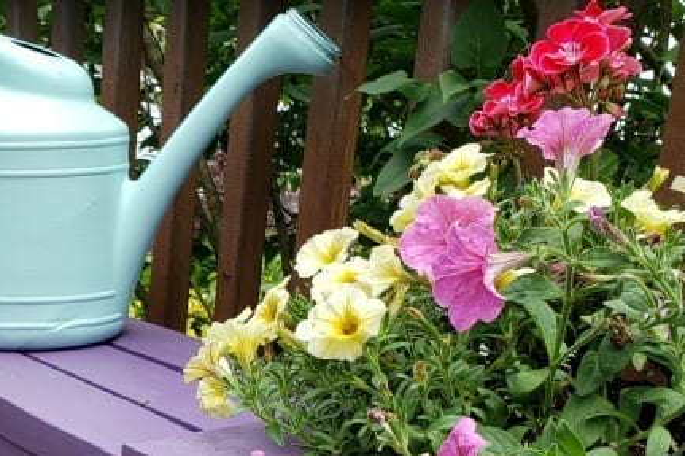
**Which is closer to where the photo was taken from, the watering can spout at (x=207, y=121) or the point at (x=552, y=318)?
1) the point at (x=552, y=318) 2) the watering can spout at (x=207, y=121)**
1) the point at (x=552, y=318)

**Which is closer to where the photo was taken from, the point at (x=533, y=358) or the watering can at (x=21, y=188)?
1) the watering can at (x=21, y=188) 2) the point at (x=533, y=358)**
2) the point at (x=533, y=358)

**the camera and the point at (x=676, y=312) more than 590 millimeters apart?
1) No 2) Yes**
2) Yes

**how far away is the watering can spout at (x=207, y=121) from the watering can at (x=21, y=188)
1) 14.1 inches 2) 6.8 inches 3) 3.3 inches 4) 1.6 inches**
2) 6.8 inches

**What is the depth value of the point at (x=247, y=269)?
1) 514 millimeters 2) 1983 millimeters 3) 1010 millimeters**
2) 1983 millimeters

